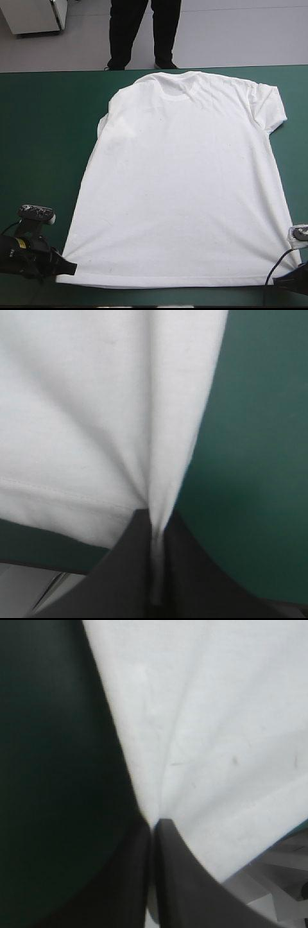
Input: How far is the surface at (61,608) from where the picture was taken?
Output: 62 mm.
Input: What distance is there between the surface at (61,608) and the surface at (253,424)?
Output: 128 mm.
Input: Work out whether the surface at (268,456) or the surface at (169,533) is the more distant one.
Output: The surface at (268,456).
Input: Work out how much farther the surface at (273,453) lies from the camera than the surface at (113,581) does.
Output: 88 mm.
